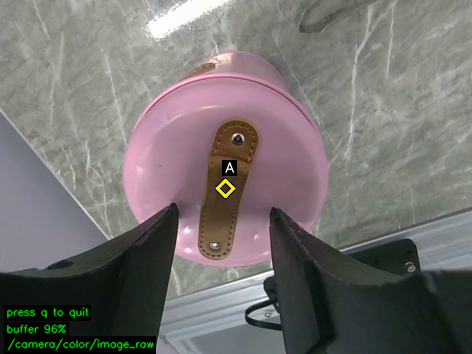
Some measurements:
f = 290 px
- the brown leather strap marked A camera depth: 13.3cm
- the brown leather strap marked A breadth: 1.7cm
